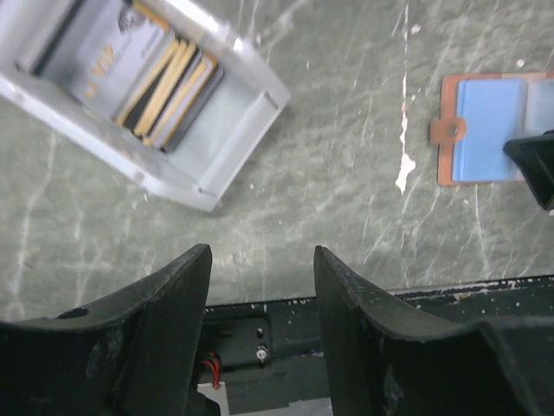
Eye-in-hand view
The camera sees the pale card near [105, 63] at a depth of 27.0 cm.
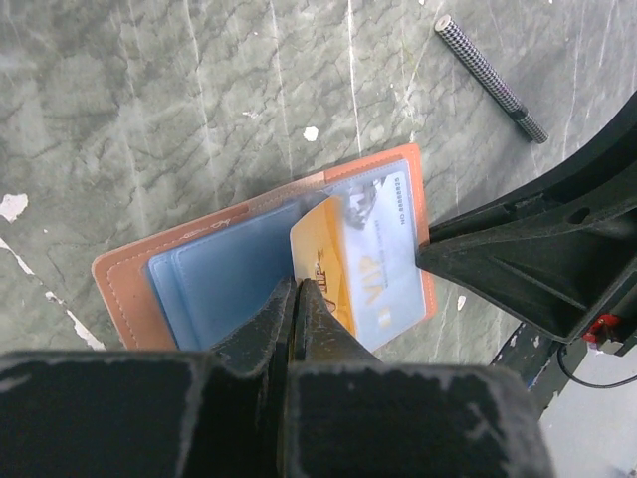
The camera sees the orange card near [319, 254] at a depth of 16.5 cm.
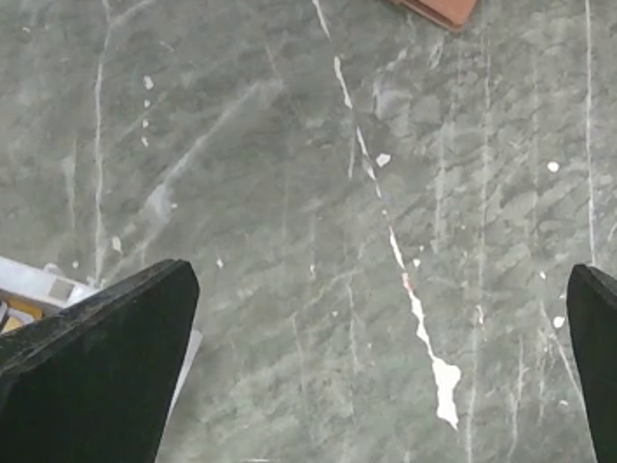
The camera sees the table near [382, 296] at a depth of 36.7 cm.
